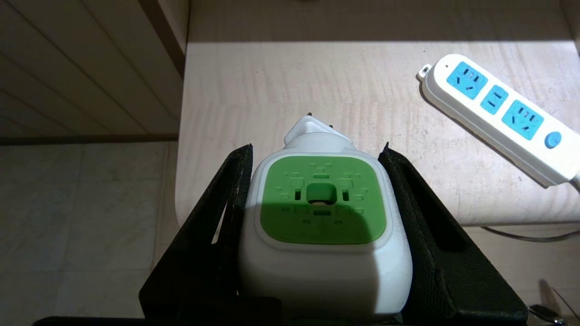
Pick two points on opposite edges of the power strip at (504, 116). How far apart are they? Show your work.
True size ≈ 5.8 cm
Endpoints: (487, 143), (520, 95)
Apparent size = sqrt((520 - 487)^2 + (143 - 95)^2) = 58 px
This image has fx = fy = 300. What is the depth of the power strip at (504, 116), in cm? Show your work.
Depth = focal length * true size / apparent size = 300 * 5.8 / 58 = 30.0 cm
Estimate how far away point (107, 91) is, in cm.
80.2
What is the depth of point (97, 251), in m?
1.08
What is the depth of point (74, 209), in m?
1.13
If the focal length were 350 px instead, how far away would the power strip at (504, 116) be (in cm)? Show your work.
Depth = focal length * true size / apparent size = 350 * 5.8 / 58 = 35.0 cm
